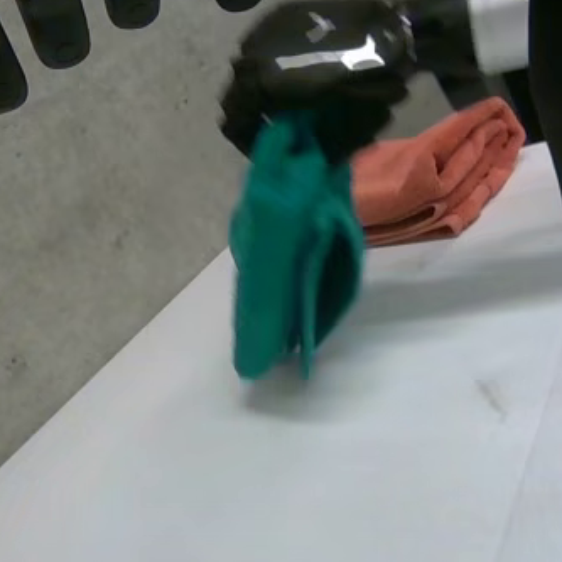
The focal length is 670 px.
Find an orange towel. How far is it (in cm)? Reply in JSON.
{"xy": [421, 186], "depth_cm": 62.0}
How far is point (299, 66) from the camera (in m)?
0.394
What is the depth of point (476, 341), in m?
0.473
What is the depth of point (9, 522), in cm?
57.5
